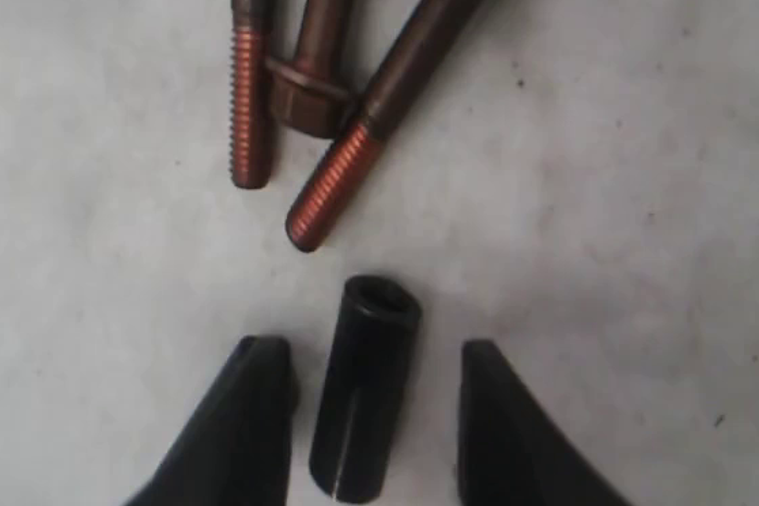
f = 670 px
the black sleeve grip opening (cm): 1.6
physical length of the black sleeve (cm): 4.6
